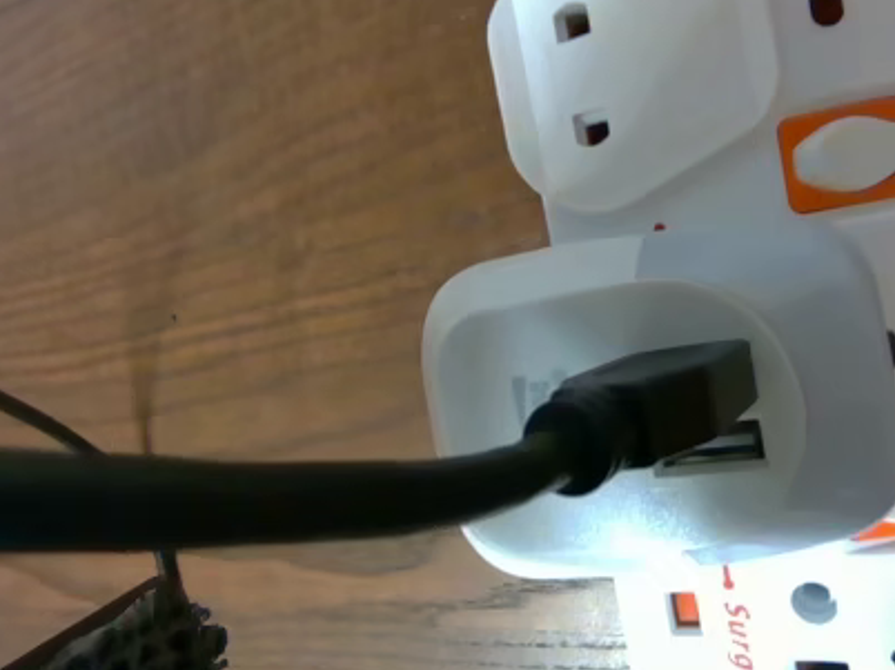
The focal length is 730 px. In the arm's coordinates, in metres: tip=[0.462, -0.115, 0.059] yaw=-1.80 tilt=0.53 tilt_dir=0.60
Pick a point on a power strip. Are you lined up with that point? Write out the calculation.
Power strip: pixel (764, 635)
Going straight down, the gripper lands at: (564, 580)
Offset right in the image ≈ 0.025 m
Offset up in the image ≈ -0.017 m
Image right, in the arm's axes = (cos(yaw), sin(yaw)) = (cos(-1.80), sin(-1.80)) = (-0.227, -0.974)
Image up, in the arm's axes = (-sin(yaw), cos(yaw)) = (0.974, -0.227)
Move = offset right · image right + offset up · image up = 0.025 · (-0.227, -0.974) + (-0.017) · (0.974, -0.227) = (-0.022, -0.020) m
New position = tip + move = (0.462, -0.115) + (-0.022, -0.020) = (0.440, -0.135) m
Distance to move = √((-0.022)² + (-0.020)²) = 0.030 m
Lined up (within 0.02 m)? 0.030 ≥ 0.02, so no
